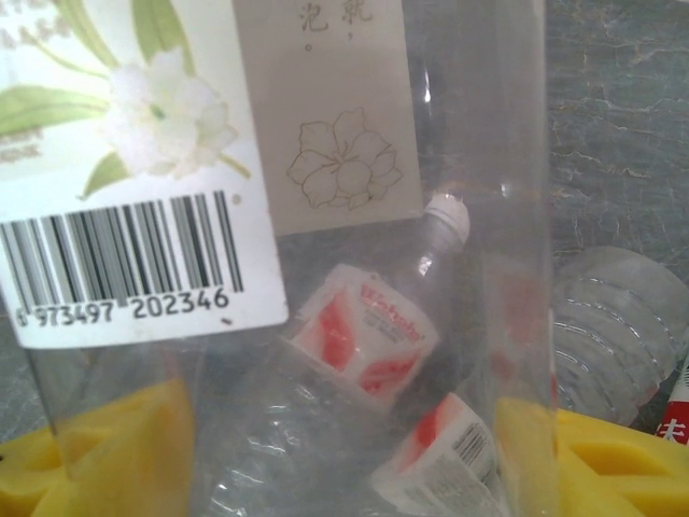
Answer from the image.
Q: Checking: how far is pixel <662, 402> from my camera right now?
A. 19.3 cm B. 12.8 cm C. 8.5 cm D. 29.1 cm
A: A
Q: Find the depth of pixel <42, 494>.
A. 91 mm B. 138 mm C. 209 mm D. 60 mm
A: D
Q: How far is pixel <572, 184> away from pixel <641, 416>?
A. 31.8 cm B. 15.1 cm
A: B
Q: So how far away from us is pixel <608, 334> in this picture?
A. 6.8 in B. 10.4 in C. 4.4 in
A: A
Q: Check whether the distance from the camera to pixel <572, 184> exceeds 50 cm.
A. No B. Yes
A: A
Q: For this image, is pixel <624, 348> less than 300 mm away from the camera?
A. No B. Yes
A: B
